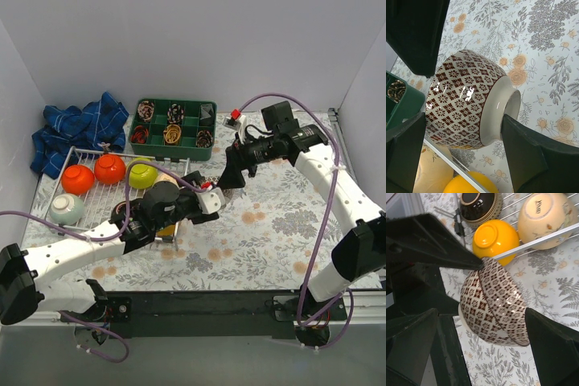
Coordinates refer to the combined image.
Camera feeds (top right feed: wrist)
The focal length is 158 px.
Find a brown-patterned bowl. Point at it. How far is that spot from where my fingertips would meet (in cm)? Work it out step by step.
Where the fingertips would meet: at (463, 117), depth ≈ 14.9 cm
Brown-patterned bowl: at (465, 106), depth ≈ 13.0 cm
Forward = object depth - fingertip depth = 13.0 - 14.9 = -1.9 cm
Right of the fingertips ≈ 0.2 cm
Down from the fingertips ≈ -1.1 cm
Total distance = √(forward² + right² + down²) = √((-1.9)² + 0.2² + (-1.1)²) = 2.2 cm
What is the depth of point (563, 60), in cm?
32.9
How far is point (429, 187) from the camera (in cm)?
28.3
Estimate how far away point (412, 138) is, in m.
0.113
